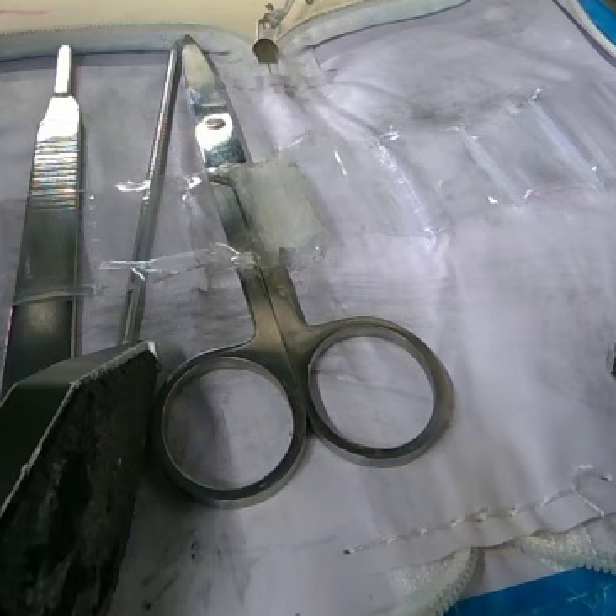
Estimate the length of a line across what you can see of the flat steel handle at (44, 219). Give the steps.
Physical span ≈ 1.0 cm
Opposite edges: (24, 217), (81, 224)
Apparent span = √((81 − 24)² + (224 − 217)²) = 57 px
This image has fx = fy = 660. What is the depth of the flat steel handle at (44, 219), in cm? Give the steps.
Distance = focal length × physical span / apparent span = 660 × 1.0 / 57 = 11.6 cm
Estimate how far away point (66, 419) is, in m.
0.070
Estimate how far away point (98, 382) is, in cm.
8.0
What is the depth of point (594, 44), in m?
0.161
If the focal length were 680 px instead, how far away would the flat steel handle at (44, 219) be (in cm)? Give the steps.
Distance = focal length × physical span / apparent span = 680 × 1.0 / 57 = 11.9 cm
